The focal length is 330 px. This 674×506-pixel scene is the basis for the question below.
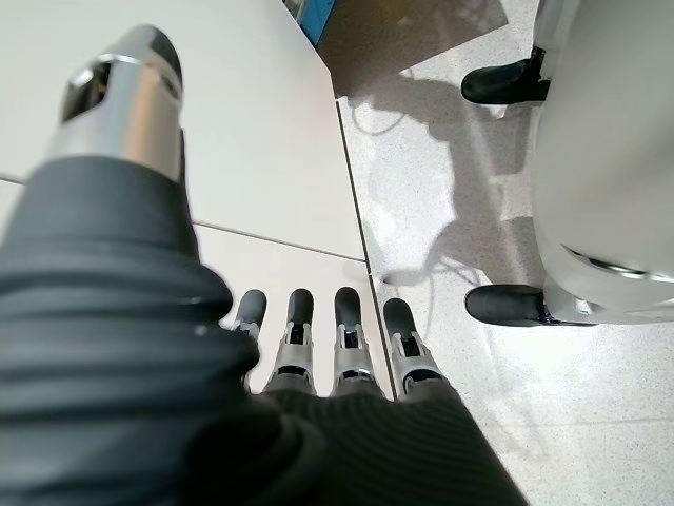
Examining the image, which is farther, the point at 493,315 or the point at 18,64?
the point at 493,315

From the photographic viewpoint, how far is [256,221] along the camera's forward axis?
28.3 centimetres

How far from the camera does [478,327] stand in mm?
502

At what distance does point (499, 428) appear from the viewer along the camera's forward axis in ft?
1.540

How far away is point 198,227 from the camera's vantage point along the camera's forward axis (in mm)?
223

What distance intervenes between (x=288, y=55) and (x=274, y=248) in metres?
0.290

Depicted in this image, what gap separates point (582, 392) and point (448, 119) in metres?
0.448

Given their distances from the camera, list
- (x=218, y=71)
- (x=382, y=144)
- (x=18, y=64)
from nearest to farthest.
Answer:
(x=18, y=64)
(x=218, y=71)
(x=382, y=144)

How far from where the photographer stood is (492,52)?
57.2 cm

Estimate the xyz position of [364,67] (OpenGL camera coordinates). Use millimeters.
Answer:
(101, 331, -651)

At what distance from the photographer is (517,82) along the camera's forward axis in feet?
1.709

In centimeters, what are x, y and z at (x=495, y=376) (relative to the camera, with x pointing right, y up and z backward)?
(26.2, -20.2, -48.2)

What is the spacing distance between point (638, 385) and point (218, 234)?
0.561 metres

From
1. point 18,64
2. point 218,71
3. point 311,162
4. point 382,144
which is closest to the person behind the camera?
point 18,64

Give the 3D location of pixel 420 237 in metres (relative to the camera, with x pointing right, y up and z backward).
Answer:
(0.181, -0.003, -0.553)

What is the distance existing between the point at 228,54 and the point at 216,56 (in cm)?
2.2

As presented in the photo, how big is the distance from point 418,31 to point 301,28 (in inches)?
9.81

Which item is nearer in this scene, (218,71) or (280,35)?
(218,71)

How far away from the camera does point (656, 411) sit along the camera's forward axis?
0.421m

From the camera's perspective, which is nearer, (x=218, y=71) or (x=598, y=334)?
(x=218, y=71)

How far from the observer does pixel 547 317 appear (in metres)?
0.465

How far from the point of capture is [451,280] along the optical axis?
1.725 ft

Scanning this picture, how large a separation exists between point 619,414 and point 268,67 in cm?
61.6
